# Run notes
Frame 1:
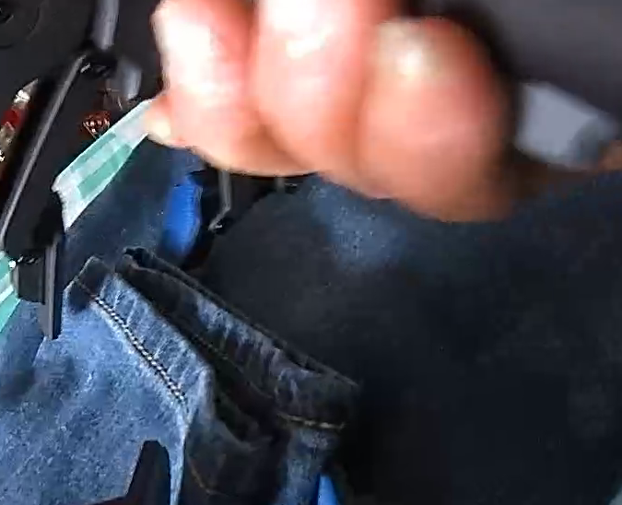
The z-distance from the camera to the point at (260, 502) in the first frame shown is 12.2 cm.
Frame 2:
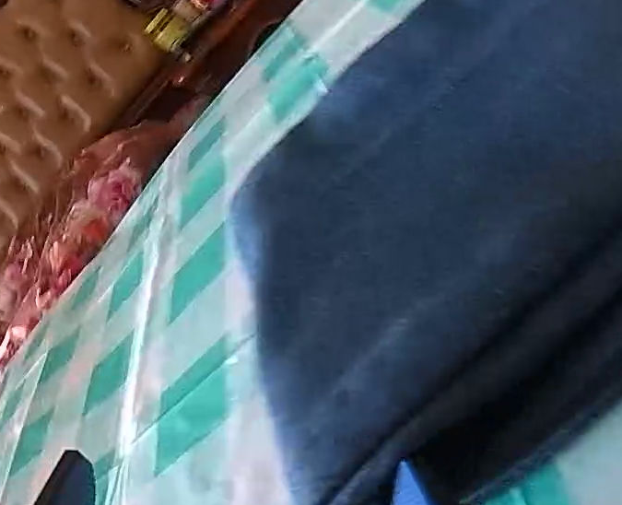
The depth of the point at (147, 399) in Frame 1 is 16.4 cm.
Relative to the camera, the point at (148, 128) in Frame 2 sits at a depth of 125.2 cm.
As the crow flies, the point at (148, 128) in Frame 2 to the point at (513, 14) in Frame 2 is 116.9 cm.
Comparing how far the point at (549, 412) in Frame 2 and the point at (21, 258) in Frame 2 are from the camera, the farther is the point at (21, 258) in Frame 2.
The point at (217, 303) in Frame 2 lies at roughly 29.9 cm from the camera.
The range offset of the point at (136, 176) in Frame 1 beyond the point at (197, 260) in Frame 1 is 6.9 cm.
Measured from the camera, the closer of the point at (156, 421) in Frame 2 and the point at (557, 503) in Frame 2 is the point at (557, 503) in Frame 2.
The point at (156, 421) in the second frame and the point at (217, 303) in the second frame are 7.0 cm apart.
